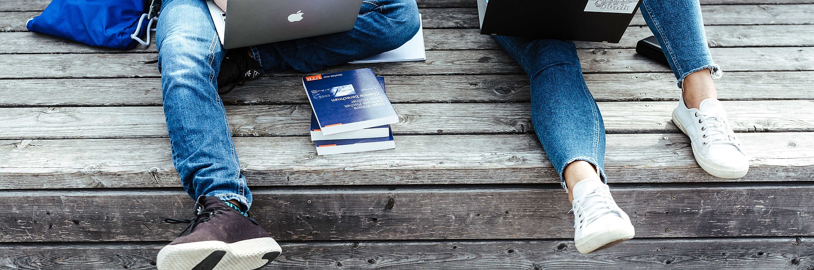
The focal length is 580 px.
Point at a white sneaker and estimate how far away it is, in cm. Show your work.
Position in the image: (712, 139)
Edges: (682, 98), (740, 177)
Apparent size = sqrt((740 - 682)**2 + (177 - 98)**2) = 98 px
Physical size ~ 20.2 cm
Depth = focal length * physical size / apparent size = 580 * 20.2 / 98 = 119.6 cm
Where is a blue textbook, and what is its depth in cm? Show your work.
Position in the image: (348, 101)
Edges: (305, 91), (395, 111)
Apparent size = sqrt((395 - 305)**2 + (111 - 91)**2) = 92 px
Physical size ~ 19.8 cm
Depth = focal length * physical size / apparent size = 580 * 19.8 / 92 = 124.8 cm
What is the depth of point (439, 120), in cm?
133.5
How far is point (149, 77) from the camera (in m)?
1.464
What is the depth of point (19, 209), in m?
1.245
